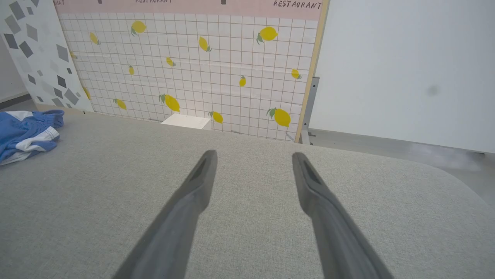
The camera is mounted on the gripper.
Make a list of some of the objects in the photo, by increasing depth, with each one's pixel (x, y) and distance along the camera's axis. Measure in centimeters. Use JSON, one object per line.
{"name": "white board", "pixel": [423, 71], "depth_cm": 83.8}
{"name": "lemon print backdrop panel", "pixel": [248, 74], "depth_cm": 86.4}
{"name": "white board", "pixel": [185, 121], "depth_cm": 100.1}

